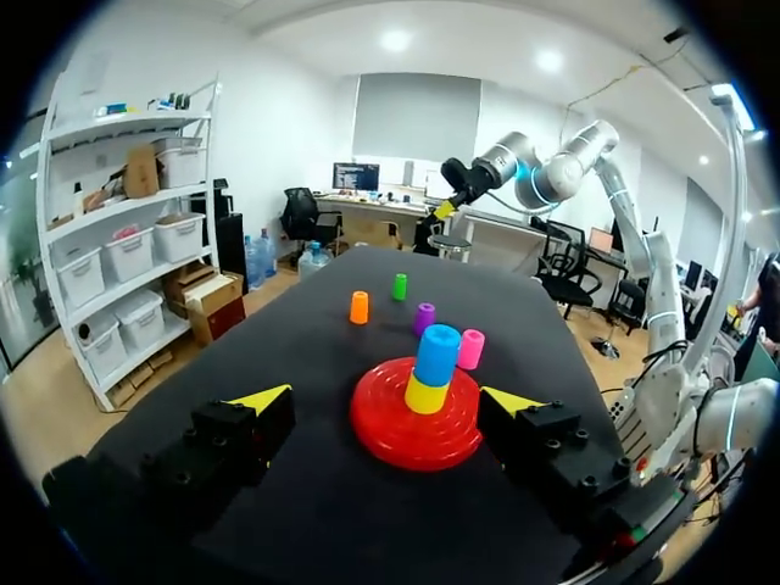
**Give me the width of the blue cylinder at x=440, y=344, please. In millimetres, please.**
39 millimetres.

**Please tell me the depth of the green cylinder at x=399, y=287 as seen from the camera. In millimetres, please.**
588 millimetres.

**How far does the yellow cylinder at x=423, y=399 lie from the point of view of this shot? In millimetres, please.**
273 millimetres.

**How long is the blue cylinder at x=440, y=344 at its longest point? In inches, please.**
2.6 inches.

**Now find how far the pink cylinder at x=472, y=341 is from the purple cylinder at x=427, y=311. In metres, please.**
0.114 metres.

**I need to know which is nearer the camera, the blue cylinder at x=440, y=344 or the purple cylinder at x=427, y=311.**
The blue cylinder.

